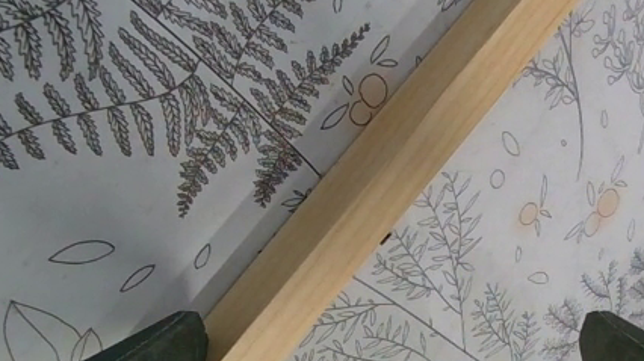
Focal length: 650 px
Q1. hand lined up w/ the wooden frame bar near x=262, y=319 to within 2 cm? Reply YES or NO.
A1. NO

